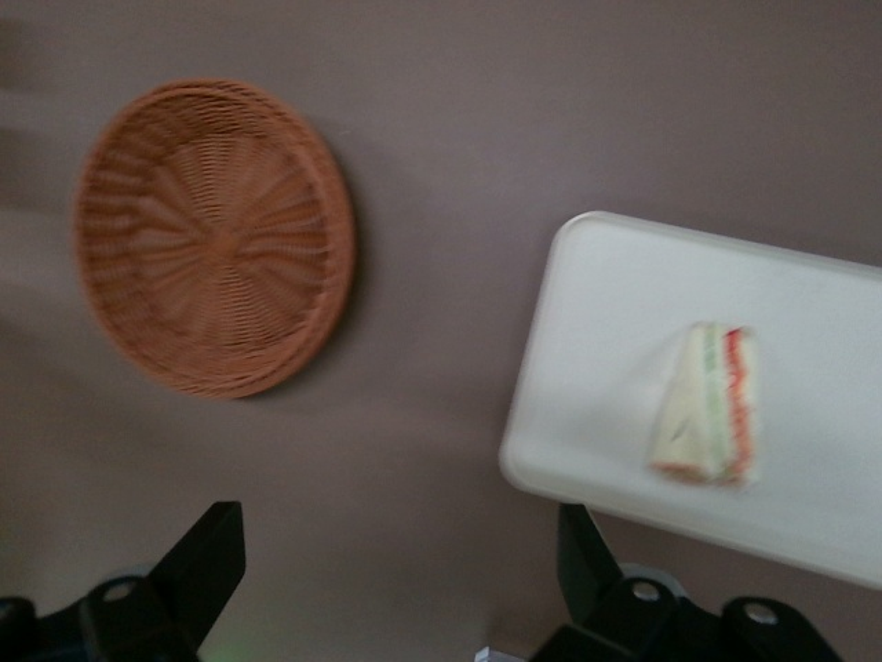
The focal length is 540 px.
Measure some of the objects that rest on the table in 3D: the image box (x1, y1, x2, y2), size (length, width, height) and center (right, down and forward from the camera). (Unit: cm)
1. brown wicker basket: [74, 80, 356, 399]; [28.3, 28.1, 5.9]; [-21.3, -8.2, 52.0] cm

